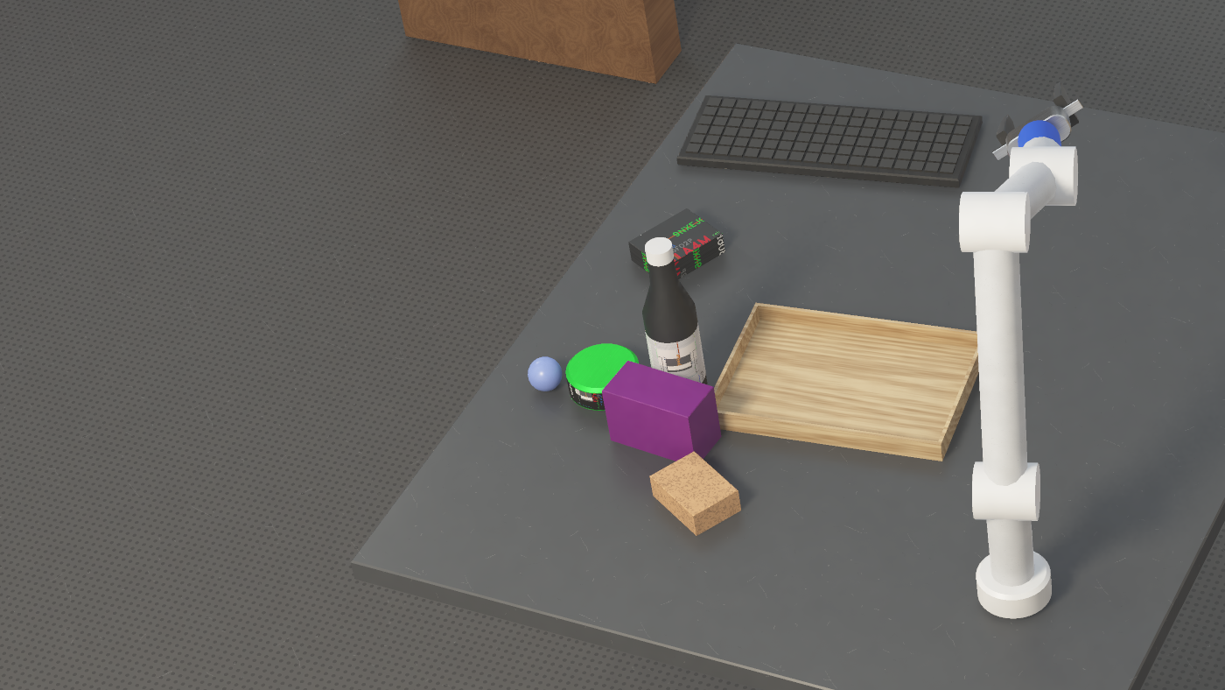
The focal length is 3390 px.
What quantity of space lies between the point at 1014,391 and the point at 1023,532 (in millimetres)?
171

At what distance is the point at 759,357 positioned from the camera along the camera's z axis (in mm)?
3914

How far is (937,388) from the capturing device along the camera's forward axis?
3.833 metres

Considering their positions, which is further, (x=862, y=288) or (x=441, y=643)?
(x=441, y=643)

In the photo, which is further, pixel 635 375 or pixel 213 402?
pixel 213 402

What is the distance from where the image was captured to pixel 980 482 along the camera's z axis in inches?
136.10

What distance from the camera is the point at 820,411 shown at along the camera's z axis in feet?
12.564

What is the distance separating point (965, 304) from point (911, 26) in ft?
6.016

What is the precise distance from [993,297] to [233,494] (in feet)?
6.406

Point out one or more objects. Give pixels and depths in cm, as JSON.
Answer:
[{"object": "ball", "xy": [544, 374], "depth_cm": 389.8}]

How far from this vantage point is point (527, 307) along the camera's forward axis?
5282 millimetres

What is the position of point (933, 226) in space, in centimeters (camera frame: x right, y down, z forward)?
(38.4, -14.2, 405.7)

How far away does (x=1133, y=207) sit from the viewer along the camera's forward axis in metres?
4.032

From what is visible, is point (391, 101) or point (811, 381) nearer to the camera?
point (811, 381)

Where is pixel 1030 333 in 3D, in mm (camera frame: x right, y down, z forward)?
(479, -14, 3887)

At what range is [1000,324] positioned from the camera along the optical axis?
3.368m

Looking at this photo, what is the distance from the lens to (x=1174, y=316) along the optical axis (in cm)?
387.5

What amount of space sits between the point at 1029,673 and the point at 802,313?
2.032 ft
